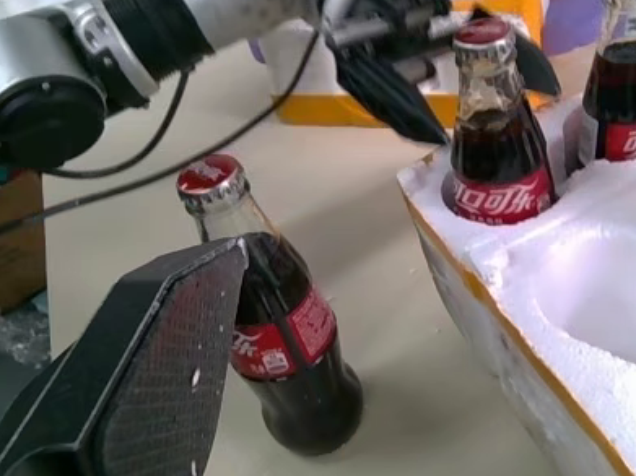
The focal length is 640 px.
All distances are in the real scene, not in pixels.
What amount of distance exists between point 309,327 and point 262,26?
188mm

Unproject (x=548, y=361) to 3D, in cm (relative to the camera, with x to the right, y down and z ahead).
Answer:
(8.8, 4.7, 24.0)

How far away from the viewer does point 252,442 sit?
0.368 metres

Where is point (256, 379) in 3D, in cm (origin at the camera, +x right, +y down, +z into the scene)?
(-2.8, 6.5, 30.5)

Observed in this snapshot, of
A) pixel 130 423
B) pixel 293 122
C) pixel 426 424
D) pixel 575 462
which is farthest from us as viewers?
pixel 293 122

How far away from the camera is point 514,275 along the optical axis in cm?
28.1

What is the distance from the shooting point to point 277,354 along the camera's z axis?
0.968 ft

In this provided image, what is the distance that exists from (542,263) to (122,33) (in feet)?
0.839

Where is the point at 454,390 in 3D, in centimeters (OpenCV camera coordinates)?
(7.6, 8.5, 35.5)

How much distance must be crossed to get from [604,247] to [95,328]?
27.3 cm

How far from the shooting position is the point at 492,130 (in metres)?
0.297

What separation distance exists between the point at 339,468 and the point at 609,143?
22.3 cm

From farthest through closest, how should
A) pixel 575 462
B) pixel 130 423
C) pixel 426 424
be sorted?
pixel 426 424
pixel 575 462
pixel 130 423

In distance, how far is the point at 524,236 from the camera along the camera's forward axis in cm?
29.8

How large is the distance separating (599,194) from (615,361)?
4.23 inches

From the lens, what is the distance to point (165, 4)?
1.189 feet

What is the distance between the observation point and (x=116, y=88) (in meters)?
0.371

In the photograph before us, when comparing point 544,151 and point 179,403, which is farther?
point 544,151

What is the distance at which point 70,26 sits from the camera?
36.6 cm

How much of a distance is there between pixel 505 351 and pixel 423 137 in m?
0.127

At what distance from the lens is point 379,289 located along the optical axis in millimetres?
421

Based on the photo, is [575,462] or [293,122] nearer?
[575,462]

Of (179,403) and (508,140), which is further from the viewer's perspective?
(508,140)
